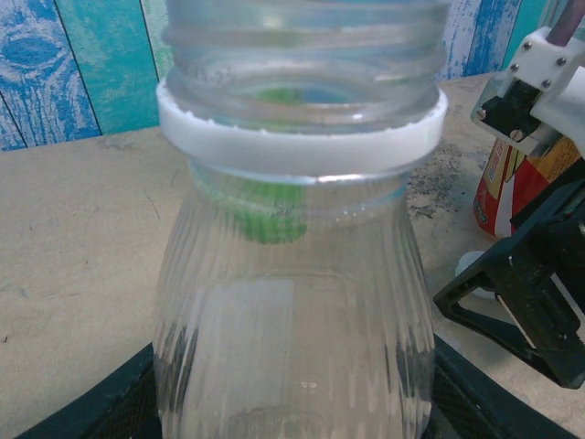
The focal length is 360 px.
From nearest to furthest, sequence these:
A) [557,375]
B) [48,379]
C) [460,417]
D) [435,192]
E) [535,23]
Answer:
[460,417]
[557,375]
[48,379]
[435,192]
[535,23]

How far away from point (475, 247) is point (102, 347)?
0.29 meters

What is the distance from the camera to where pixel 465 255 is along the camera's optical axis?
28.8cm

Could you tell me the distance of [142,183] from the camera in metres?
0.39

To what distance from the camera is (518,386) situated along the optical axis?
0.21 metres

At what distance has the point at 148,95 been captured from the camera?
51.0cm

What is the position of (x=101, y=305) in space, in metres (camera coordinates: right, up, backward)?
(-0.141, -0.062, -0.259)

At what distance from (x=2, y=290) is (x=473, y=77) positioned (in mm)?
775

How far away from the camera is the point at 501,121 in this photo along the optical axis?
165mm

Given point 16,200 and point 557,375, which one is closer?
point 557,375

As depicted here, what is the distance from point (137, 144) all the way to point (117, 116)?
0.08 meters

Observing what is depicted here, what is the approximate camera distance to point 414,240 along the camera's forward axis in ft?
1.01

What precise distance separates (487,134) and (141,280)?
1.501ft

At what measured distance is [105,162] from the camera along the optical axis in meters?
0.43

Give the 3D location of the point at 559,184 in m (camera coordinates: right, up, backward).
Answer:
(0.165, 0.022, -0.219)

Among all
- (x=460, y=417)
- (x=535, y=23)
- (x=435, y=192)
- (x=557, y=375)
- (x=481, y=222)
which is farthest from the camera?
(x=535, y=23)

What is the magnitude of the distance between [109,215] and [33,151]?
0.21 metres

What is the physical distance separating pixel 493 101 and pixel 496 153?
143 millimetres

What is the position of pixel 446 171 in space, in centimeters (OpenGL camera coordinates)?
(17.2, 5.5, -40.1)

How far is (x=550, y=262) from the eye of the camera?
0.491 ft

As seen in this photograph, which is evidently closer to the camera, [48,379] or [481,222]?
[48,379]

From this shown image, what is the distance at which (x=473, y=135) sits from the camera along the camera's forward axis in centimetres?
47.4

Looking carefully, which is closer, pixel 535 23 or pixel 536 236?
pixel 536 236
